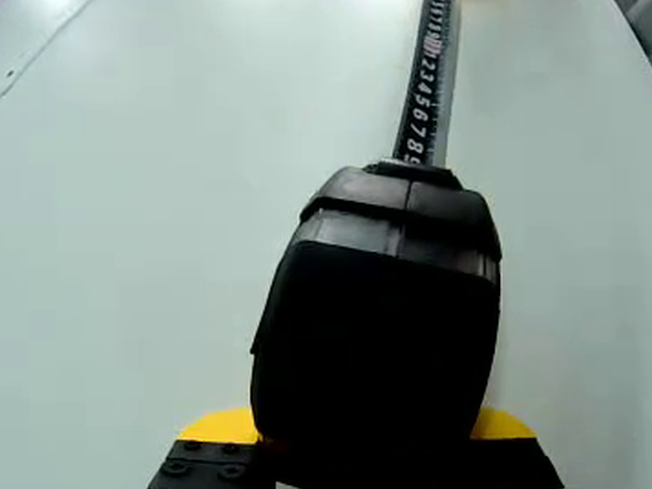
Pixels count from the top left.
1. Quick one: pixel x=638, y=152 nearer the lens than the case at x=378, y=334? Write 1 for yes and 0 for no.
0
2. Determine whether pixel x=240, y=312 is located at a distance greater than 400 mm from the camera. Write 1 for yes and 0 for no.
0
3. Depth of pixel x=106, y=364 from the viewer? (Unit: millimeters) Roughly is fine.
155 mm
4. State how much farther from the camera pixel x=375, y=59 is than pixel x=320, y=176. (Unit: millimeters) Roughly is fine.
36 mm
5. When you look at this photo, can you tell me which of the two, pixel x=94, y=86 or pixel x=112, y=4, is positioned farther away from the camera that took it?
Pixel x=112, y=4
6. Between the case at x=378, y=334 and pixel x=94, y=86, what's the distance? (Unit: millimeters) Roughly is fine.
305 mm
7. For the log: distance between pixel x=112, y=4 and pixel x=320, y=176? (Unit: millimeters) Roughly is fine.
362 mm
